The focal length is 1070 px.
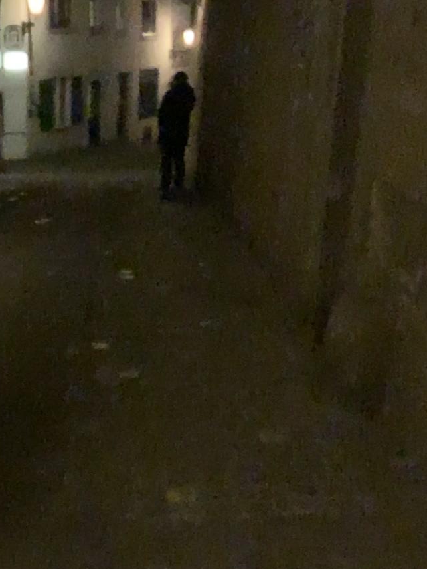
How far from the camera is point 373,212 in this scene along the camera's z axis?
4.47m

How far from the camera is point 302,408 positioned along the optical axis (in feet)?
14.6

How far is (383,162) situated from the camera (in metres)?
4.48

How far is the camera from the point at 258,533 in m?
3.27

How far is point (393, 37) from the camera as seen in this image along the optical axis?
15.0 feet

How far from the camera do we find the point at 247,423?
4.28 meters

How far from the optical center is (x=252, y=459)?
12.8 feet

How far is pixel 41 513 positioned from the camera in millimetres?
3335
